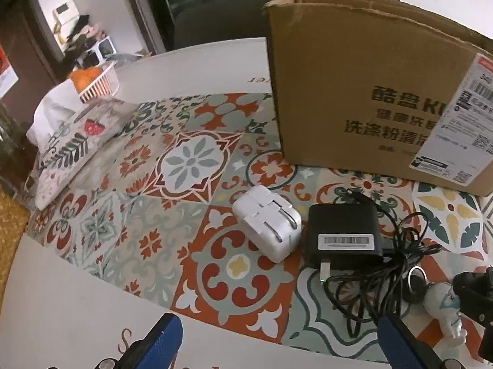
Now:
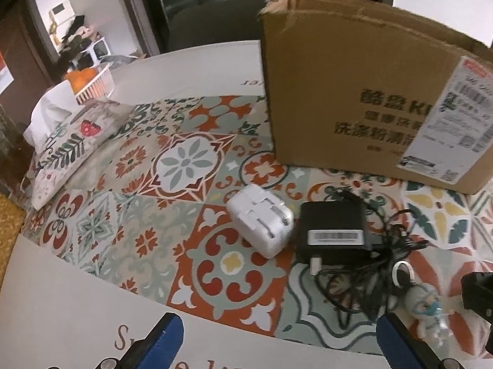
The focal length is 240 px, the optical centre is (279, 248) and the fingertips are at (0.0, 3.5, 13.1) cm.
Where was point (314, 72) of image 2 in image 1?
[323, 68]
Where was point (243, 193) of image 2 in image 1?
[249, 195]
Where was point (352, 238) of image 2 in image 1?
[363, 243]
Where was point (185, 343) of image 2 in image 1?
[184, 344]
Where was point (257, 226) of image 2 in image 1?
[264, 230]
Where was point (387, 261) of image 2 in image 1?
[399, 266]
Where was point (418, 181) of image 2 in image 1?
[430, 182]
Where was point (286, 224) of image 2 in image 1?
[294, 227]
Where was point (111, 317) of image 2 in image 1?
[114, 320]
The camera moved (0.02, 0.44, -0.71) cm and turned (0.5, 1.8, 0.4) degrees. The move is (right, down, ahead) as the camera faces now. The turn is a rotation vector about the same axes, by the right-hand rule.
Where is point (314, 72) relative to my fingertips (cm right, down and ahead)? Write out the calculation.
Same point in image 1: (323, 68)
Lens distortion: too large to triangulate
Depth ≈ 12.9 cm
Right of the camera ≈ 2.4 cm
Down from the camera ≈ -11.9 cm
Offset = (right, down, depth) − fingertips = (2.4, -11.9, 12.9) − (0.0, 3.5, 13.1) = (2.4, -15.4, -0.2) cm
Between the fingers? no
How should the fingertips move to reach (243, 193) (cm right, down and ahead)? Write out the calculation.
Same point in image 1: (249, 195)
Lens distortion: small
Corrected for the turn = (249, 195) rotated by (-0.5, -1.8, -0.4) degrees = (241, 197)
Disparity in y = 197 − 193 = 4 px, too small to triangulate
Depth ≈ 16.6 cm
Right of the camera = (x − centre x) × depth / focal length = (243 − 279) × 16.6 / 240 = -2.5 cm
Down from the camera = (y − centre y) × depth / focal length = (193 − 248) × 16.6 / 240 = -3.8 cm
Offset = (right, down, depth) − fingertips = (-2.5, -3.8, 16.6) − (0.0, 3.5, 13.1) = (-2.5, -7.3, 3.5) cm
Between the fingers? no
